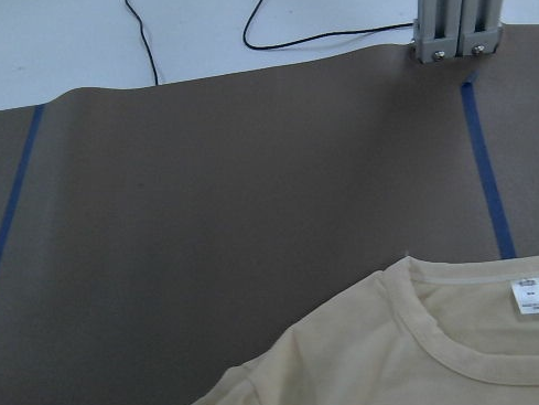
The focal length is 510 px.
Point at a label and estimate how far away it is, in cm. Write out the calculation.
Pixel: (531, 295)
Endpoints: (526, 278), (538, 313)
Apparent span = sqrt((538 - 526)^2 + (313 - 278)^2) = 37 px
True span: about 2.4 cm
Distance = focal length * true span / apparent span = 510 * 2.4 / 37 = 33.1 cm
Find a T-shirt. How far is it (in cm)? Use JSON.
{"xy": [419, 374], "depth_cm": 31.8}
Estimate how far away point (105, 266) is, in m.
0.399
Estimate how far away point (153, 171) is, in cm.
43.8
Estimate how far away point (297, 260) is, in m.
0.373
